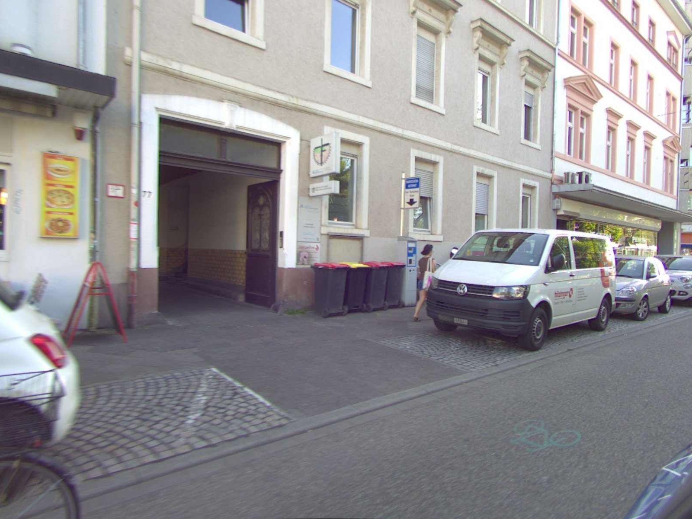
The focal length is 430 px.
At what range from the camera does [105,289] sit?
671 cm

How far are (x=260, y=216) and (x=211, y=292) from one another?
293 cm

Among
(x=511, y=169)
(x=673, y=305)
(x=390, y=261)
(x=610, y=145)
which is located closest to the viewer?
(x=390, y=261)

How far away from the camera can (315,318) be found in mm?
8367

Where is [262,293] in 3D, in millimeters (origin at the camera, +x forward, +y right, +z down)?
(9567, -1870, 721)

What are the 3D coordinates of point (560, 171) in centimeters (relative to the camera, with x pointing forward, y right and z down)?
(1706, 837, -330)

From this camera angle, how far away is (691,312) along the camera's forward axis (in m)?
11.9

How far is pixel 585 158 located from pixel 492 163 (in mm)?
7179

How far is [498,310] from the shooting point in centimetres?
659

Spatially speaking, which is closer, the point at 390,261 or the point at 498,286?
the point at 498,286

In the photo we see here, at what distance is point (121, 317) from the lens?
6.85m

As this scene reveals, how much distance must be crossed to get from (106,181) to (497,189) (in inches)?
453

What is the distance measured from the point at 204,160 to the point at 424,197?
22.6 ft

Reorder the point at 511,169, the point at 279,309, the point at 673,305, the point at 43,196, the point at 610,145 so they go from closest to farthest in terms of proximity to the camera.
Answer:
the point at 43,196 < the point at 279,309 < the point at 673,305 < the point at 511,169 < the point at 610,145

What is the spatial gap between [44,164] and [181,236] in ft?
30.8

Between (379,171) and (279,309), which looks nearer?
(279,309)

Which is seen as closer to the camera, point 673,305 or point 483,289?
point 483,289

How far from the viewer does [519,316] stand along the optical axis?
259 inches

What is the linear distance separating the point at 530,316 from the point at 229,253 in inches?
297

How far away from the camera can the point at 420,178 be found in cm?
1033

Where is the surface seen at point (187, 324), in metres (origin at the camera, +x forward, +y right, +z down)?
(7.27, -2.71, 1.07)

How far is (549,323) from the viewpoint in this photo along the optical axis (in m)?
7.15

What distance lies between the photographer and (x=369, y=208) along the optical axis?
10.4m
